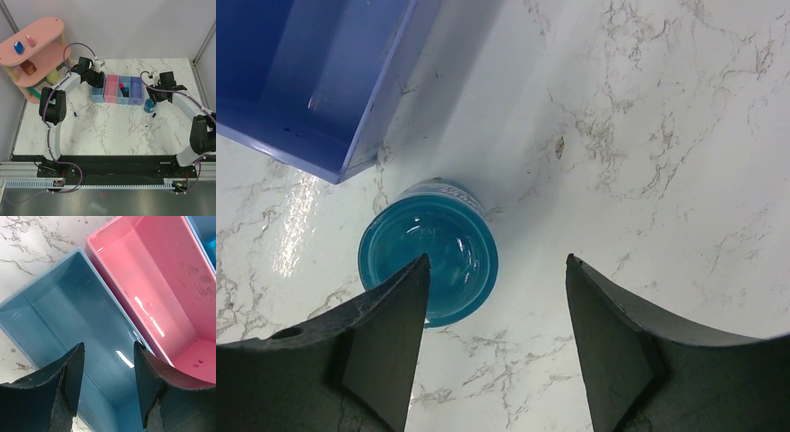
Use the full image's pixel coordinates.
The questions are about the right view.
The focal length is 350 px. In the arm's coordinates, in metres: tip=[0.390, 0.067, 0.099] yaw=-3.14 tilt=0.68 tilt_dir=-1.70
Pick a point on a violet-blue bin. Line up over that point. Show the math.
Violet-blue bin: at (315, 73)
Going straight down, the gripper lands at: (494, 256)
Gap right in the image ≈ -0.096 m
Gap up in the image ≈ 0.092 m
Image right, in the arm's axes = (cos(yaw), sin(yaw)) = (cos(-3.14), sin(-3.14)) = (-1.000, -0.002)
Image up, in the arm's axes = (-sin(yaw), cos(yaw)) = (0.002, -1.000)
Move = gap right × image right + gap up × image up = -0.096 × (-1.000, -0.002) + 0.092 × (0.002, -1.000) = (0.096, -0.092) m
Target = tip + move = (0.390, 0.067) + (0.096, -0.092) = (0.486, -0.025) m
Length of the move = √(0.096² + (-0.092)²) = 0.133 m
Lined up already (within 0.02 m)? 0.133 ≥ 0.02, so no
